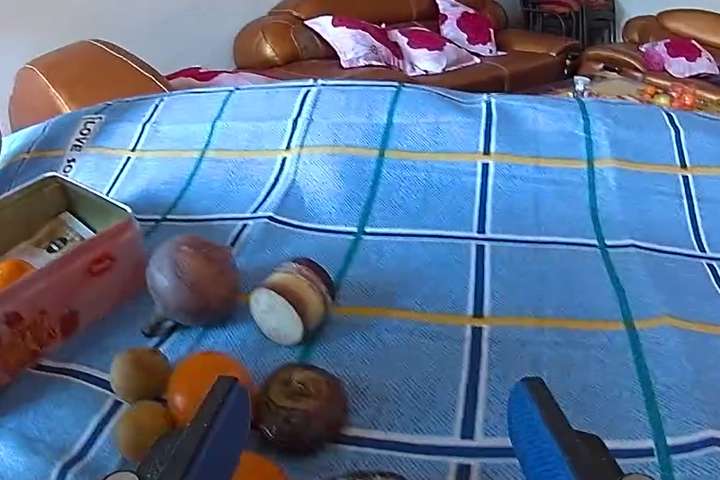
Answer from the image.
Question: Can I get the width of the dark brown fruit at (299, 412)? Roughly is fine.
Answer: 3 cm

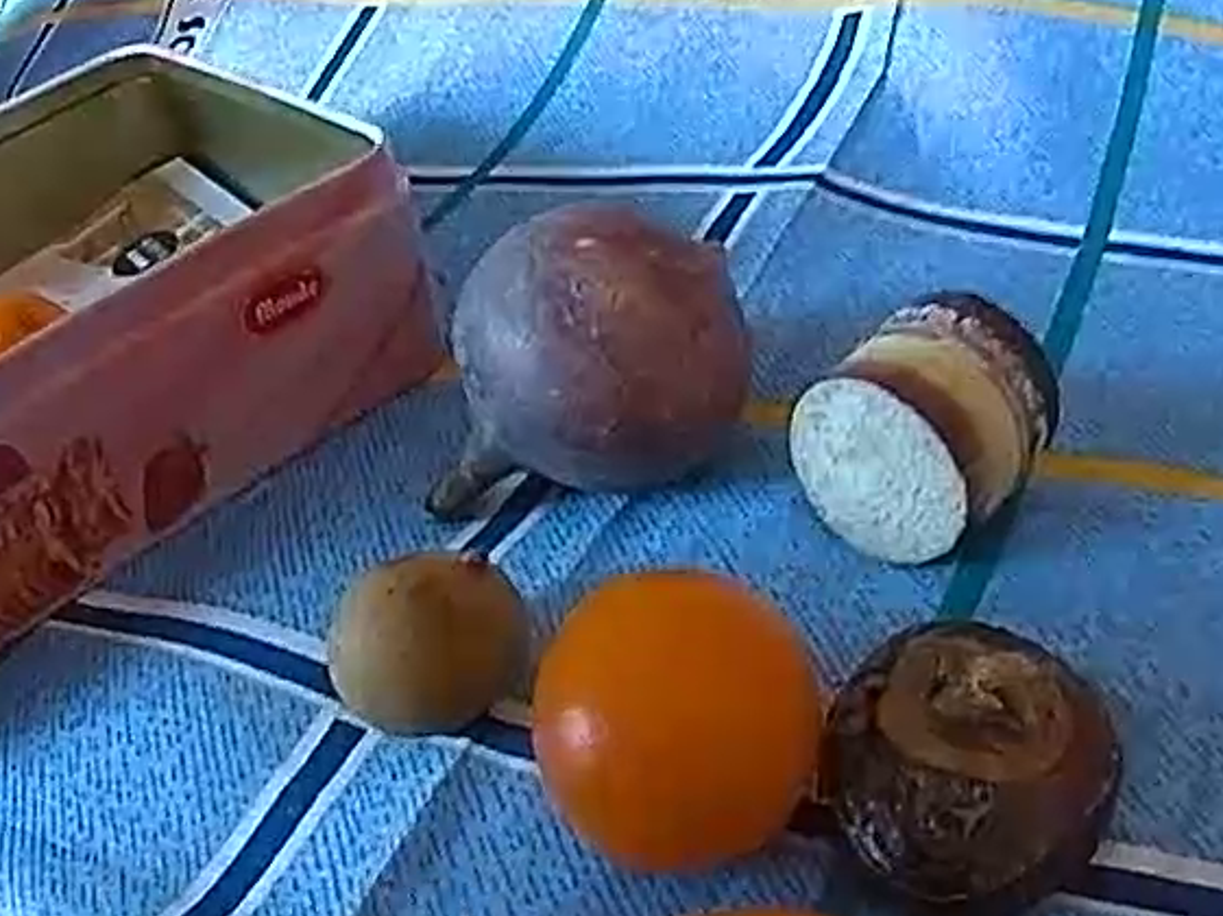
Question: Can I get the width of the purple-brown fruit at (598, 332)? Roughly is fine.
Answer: 4 cm

